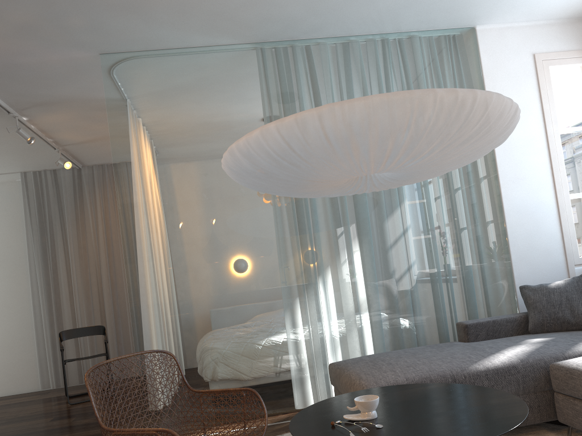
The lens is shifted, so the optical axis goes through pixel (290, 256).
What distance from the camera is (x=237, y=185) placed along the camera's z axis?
12.0 ft

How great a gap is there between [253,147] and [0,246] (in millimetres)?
5731

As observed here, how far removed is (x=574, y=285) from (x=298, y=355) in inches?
76.3

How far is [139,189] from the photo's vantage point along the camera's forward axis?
357cm

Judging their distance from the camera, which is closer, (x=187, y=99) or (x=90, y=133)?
(x=187, y=99)

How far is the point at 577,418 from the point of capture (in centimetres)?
242

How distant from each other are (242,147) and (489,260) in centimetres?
246

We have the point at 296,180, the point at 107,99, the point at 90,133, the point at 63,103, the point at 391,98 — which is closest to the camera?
the point at 391,98

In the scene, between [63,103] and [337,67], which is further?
[63,103]

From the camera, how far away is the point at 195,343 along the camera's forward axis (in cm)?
355

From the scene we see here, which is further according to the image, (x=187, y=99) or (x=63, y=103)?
(x=63, y=103)

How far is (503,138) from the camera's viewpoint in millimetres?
2358

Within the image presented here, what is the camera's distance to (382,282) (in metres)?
3.74

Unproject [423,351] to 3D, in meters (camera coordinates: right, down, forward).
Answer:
(0.85, 0.61, 3.22)

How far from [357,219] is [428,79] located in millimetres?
1236

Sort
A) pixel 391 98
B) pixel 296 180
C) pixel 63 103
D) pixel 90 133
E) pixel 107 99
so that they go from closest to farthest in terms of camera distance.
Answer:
pixel 391 98 → pixel 296 180 → pixel 107 99 → pixel 63 103 → pixel 90 133

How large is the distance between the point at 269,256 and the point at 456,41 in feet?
7.36

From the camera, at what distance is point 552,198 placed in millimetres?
3942

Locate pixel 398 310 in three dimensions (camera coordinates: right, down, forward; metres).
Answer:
(0.80, 0.41, 3.74)

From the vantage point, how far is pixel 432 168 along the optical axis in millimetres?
2423

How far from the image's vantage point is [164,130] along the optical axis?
362 centimetres

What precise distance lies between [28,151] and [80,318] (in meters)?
2.09

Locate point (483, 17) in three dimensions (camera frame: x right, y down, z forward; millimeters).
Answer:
(1460, -1812, 3815)
